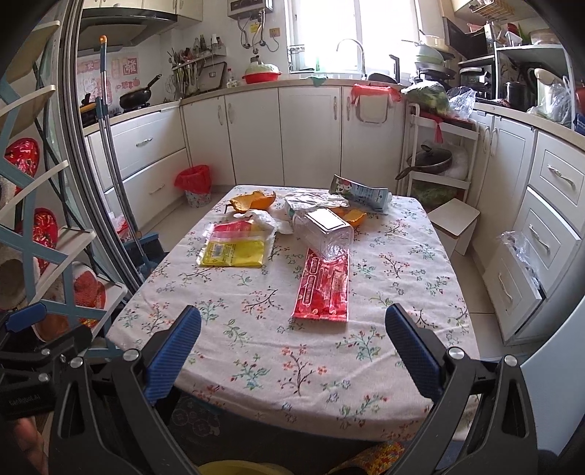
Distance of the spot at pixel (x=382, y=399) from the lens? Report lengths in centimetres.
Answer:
16.5 cm
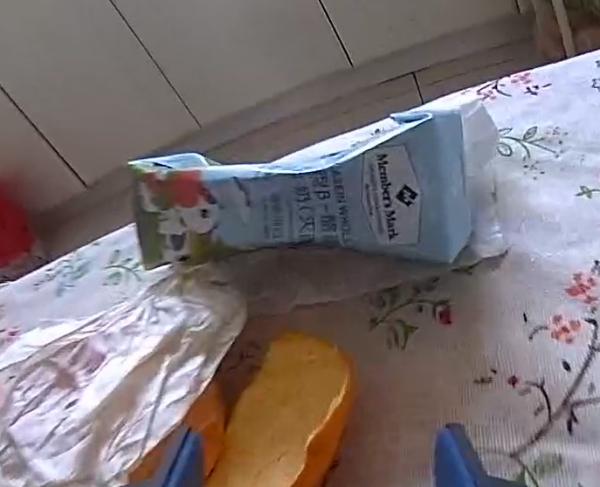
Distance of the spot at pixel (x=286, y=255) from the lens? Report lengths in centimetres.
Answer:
20.0 cm
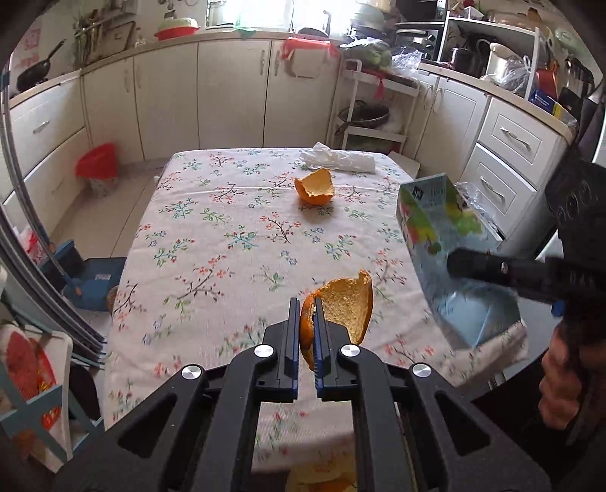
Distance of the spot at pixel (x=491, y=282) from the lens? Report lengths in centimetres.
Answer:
10.9 cm
